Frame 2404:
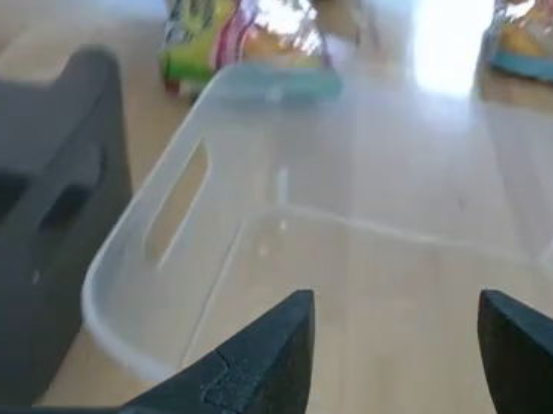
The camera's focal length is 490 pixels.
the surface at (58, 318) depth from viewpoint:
0.199 metres
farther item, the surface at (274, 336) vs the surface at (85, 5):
the surface at (85, 5)
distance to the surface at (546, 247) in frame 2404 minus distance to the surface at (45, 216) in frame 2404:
0.070 metres
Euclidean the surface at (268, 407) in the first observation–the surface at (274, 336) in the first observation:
0.014 metres
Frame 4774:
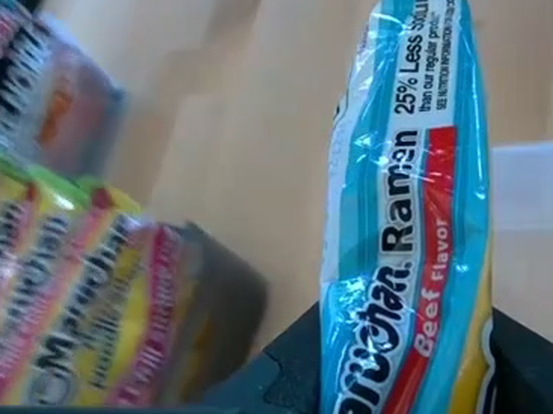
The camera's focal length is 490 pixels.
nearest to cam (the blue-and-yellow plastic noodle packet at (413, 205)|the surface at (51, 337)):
the blue-and-yellow plastic noodle packet at (413, 205)
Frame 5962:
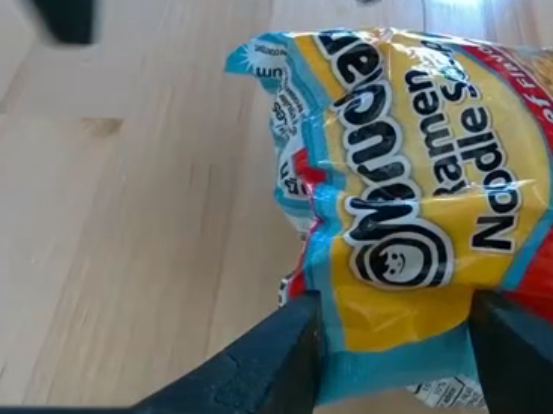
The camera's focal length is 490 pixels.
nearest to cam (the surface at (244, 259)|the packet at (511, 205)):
the packet at (511, 205)
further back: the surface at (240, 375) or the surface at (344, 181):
the surface at (344, 181)
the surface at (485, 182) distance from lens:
0.102 metres
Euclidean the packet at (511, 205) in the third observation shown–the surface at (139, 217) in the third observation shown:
0.119 metres
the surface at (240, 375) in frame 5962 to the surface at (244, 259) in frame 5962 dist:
0.091 metres
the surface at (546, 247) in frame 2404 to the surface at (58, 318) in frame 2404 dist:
0.238 metres
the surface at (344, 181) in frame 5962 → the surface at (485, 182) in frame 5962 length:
0.032 metres
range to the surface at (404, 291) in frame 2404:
0.232 metres
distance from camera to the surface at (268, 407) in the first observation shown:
0.069 metres
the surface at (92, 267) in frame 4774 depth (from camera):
0.243 metres
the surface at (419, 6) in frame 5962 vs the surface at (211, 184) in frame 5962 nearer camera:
the surface at (211, 184) in frame 5962
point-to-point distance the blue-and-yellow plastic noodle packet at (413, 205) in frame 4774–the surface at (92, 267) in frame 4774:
0.202 metres
